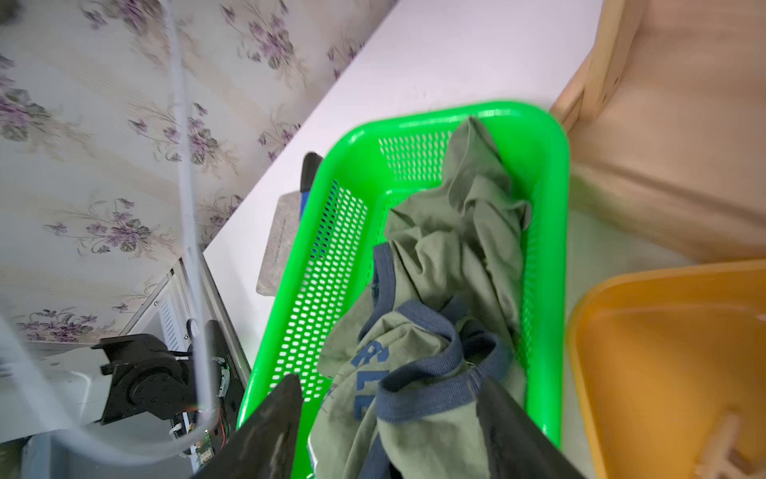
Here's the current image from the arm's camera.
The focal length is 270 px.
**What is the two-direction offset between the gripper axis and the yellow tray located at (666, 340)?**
23.0 centimeters to the right / 8.1 centimeters down

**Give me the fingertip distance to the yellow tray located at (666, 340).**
26.4 centimeters

